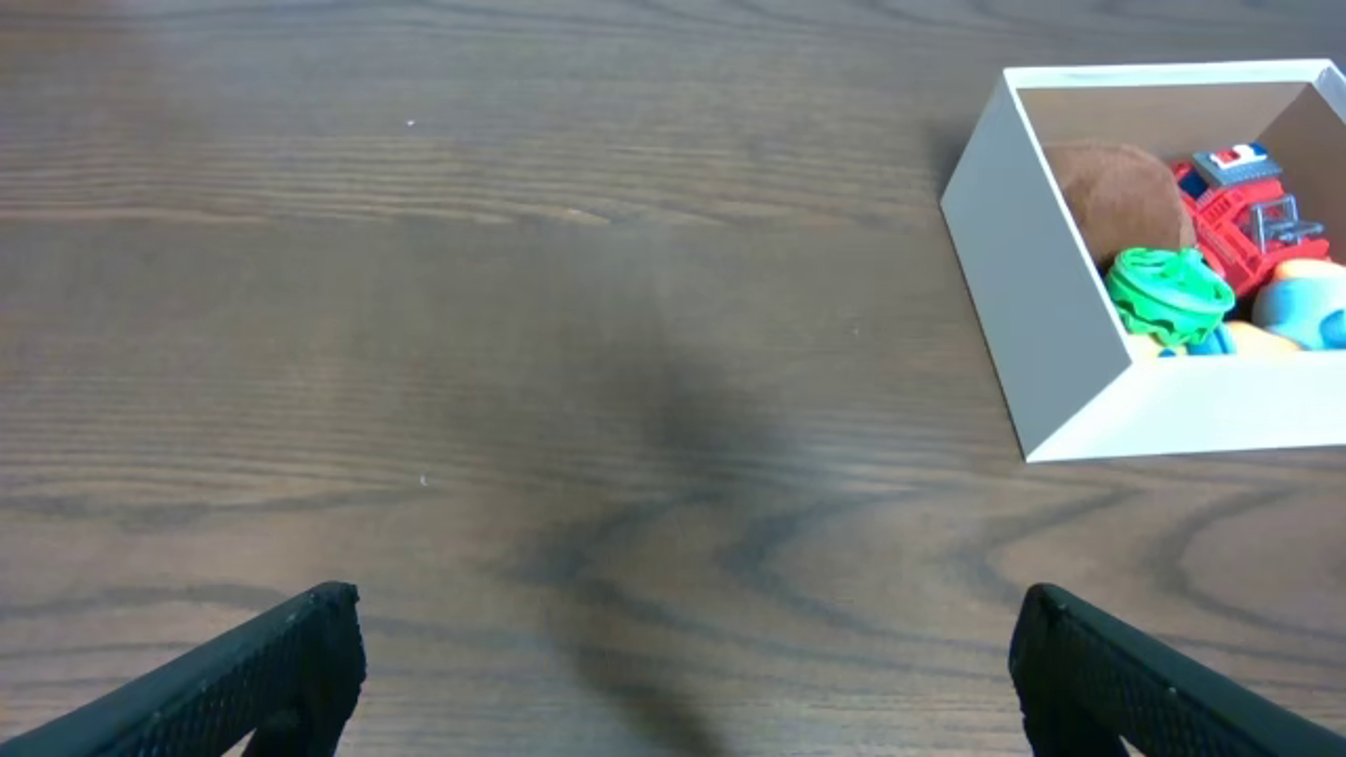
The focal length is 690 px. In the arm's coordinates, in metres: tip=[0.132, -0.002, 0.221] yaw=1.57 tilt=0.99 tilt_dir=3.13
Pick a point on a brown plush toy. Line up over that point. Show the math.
Brown plush toy: pixel (1119, 188)
Where the gripper would land: (664, 727)
Error right in the image: about 0.224 m
Error up in the image: about 0.237 m
Image right, in the arm's axes = (cos(yaw), sin(yaw)) = (cos(1.57), sin(1.57)) = (0.001, 1.000)
Image up, in the arm's axes = (-sin(yaw), cos(yaw)) = (-1.000, 0.001)
Move = error right * image right + error up * image up = 0.224 * (0.001, 1.000) + 0.237 * (-1.000, 0.001) = (-0.237, 0.224) m
Goal = tip + move = (0.132, -0.002) + (-0.237, 0.224) = (-0.105, 0.222) m
Distance to move = sqrt((-0.237)^2 + 0.224^2) = 0.326 m
Lined up before moving (within 0.02 m)? 0.326 >= 0.02, so no
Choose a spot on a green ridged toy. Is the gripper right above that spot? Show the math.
Green ridged toy: pixel (1170, 295)
Where the gripper would land: (664, 727)
Error right in the image: about 0.224 m
Error up in the image: about 0.169 m
Image right, in the arm's axes = (cos(yaw), sin(yaw)) = (cos(1.57), sin(1.57)) = (0.001, 1.000)
Image up, in the arm's axes = (-sin(yaw), cos(yaw)) = (-1.000, 0.001)
Move = error right * image right + error up * image up = 0.224 * (0.001, 1.000) + 0.169 * (-1.000, 0.001) = (-0.169, 0.224) m
Goal = tip + move = (0.132, -0.002) + (-0.169, 0.224) = (-0.037, 0.222) m
Distance to move = sqrt((-0.169)^2 + 0.224^2) = 0.281 m
Lined up (within 0.02 m)? 0.281 >= 0.02, so no
